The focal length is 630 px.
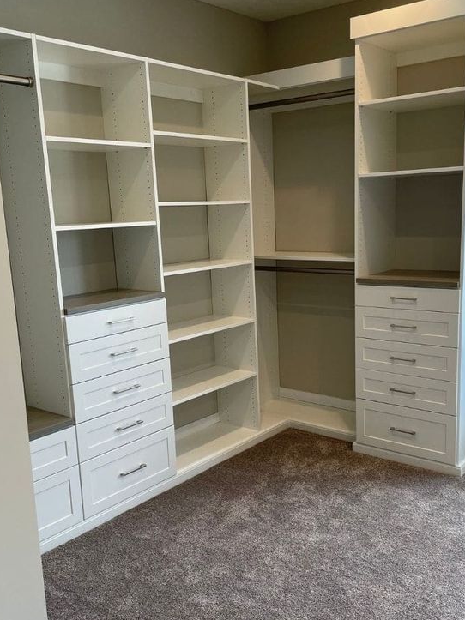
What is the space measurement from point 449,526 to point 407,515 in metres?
0.19

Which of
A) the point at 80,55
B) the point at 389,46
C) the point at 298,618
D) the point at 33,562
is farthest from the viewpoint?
the point at 389,46

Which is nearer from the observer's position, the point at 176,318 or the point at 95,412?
the point at 95,412

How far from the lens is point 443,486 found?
316 cm

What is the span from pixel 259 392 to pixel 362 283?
1222 millimetres

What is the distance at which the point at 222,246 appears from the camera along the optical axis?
389cm

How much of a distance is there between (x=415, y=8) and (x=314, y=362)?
227cm

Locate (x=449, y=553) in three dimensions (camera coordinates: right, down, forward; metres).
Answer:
(0.90, 1.02, 2.55)

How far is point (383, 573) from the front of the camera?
2.44 metres

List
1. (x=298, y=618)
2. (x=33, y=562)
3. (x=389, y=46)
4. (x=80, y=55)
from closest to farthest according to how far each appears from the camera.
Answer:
(x=33, y=562), (x=298, y=618), (x=80, y=55), (x=389, y=46)

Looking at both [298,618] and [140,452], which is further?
[140,452]

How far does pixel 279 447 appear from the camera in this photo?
12.4 feet

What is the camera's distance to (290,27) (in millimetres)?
4170

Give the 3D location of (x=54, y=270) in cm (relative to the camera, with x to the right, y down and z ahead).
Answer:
(-76, -17, 274)

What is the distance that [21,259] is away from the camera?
2885 mm

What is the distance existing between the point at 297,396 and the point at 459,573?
2.19 metres

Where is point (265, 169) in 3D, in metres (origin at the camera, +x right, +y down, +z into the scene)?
(0.23, -0.95, 4.32)

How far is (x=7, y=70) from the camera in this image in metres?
2.71

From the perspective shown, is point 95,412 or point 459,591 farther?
point 95,412

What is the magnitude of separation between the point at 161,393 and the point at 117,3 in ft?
6.70

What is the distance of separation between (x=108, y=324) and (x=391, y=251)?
5.91 feet

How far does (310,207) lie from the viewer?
420cm

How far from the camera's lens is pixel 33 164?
272 centimetres
